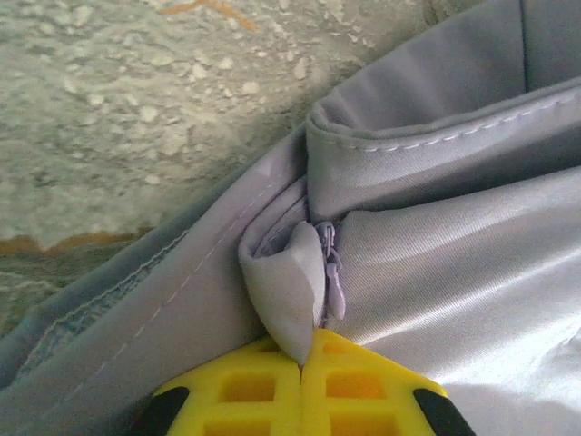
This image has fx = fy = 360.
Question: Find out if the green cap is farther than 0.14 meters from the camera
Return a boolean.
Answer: I don't see the green cap anywhere in the frame.

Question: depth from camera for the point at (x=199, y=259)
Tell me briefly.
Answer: Looks like 0.068 meters.

